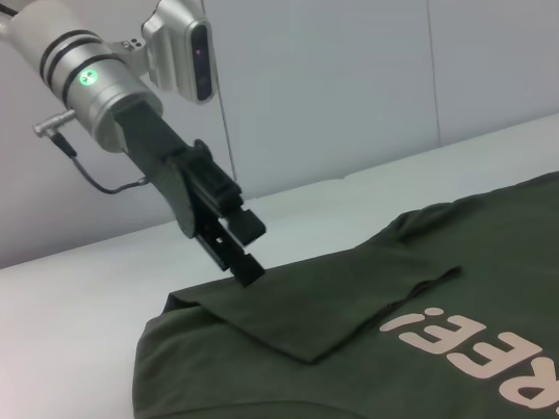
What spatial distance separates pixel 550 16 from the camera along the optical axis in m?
1.146

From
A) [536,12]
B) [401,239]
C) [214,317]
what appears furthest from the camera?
[536,12]

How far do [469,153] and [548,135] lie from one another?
142mm

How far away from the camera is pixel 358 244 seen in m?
0.651

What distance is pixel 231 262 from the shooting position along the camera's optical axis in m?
0.452

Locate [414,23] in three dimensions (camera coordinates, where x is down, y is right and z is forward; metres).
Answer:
(-0.304, 0.221, 1.024)

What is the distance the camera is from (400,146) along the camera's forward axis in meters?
1.052

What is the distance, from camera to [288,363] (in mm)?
416

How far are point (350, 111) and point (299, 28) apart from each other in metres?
0.154

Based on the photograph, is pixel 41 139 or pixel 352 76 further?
pixel 352 76

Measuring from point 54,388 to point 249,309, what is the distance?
150 millimetres

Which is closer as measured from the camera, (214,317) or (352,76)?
(214,317)

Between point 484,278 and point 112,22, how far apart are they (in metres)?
0.580

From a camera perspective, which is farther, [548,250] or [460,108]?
[460,108]

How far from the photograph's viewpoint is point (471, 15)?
3.510ft

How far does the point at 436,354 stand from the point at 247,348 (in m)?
0.130

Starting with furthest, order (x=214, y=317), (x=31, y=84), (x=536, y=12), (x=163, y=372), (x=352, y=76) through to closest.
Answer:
(x=536, y=12) > (x=352, y=76) > (x=31, y=84) > (x=214, y=317) > (x=163, y=372)

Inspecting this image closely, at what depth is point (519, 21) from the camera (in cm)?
111.8

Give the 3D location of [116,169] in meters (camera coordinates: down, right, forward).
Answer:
(-0.053, -0.219, 0.855)

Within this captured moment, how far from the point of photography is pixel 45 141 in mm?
809

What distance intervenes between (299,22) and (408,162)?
0.277m

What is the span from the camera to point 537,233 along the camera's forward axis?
57.7cm

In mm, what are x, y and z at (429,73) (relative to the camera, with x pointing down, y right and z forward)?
(-229, 252, 1053)
